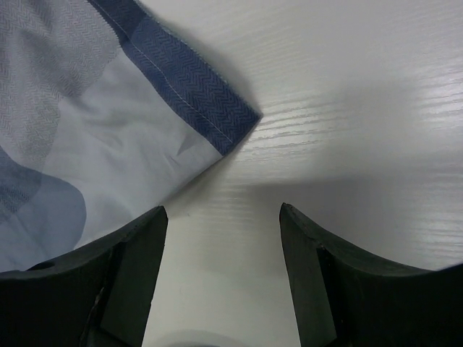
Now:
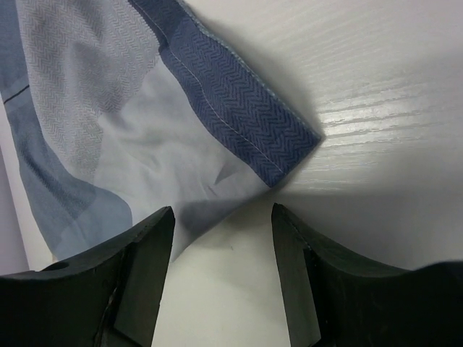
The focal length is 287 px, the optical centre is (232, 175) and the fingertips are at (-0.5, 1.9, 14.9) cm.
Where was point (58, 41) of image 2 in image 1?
[1, 27]
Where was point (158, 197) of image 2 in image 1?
[119, 175]
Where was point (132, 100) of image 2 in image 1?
[94, 86]
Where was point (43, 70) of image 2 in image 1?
out of view
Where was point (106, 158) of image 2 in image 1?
[60, 143]
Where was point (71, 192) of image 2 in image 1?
[9, 185]
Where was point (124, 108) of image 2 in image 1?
[85, 93]
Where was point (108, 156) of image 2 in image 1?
[62, 141]
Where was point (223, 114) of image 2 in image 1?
[186, 96]
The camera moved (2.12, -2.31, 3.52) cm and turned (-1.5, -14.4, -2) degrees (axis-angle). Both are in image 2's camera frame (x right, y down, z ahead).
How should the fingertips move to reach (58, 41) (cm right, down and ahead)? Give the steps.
In image 1: (1, 27)
Lens distortion: small
Without the rotation = (1, 27) rotated by (1.5, 14.4, 2) degrees = (104, 34)
Disparity in x = 104 - 58 = 46 px
Pixels from centre = 104 - 232 = -128 px
Depth = (focal length * move right - pixels from centre * move ahead) / disparity = (287 * 2.12 - (-128) * 3.52) / 46 = (608.44 - (-450.56)) / 46 = 1059 / 46 = 23.0 cm
Right of the camera ~ -14.2 cm
Down from the camera ~ -10.9 cm
From the fingertips = (right, down, depth) - fingertips = (-14.2, -10.9, 23.0) - (-0.5, 1.9, 14.9) = (-13.7, -12.8, 8.1) cm
Between the fingers? no
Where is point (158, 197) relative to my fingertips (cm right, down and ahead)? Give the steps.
In image 1: (119, 175)
Lens distortion: small
Without the rotation = (119, 175) rotated by (1.5, 14.4, 2) degrees = (196, 165)
Disparity in x = 196 - 158 = 38 px
Pixels from centre = 196 - 232 = -36 px
Depth = (focal length * move right - pixels from centre * move ahead) / disparity = (287 * 2.12 - (-36) * 3.52) / 38 = (608.44 - (-126.72)) / 38 = 735.16 / 38 = 19.3 cm
Right of the camera = (x - centre x) * depth / focal length = (158 - 232) * 19.3 / 287 = -5.0 cm
Down from the camera = (y - centre y) * depth / focal length = (197 - 175) * 19.3 / 287 = 1.5 cm
From the fingertips = (right, down, depth) - fingertips = (-5.0, 1.5, 19.3) - (-0.5, 1.9, 14.9) = (-4.5, -0.4, 4.4) cm
Between the fingers? no
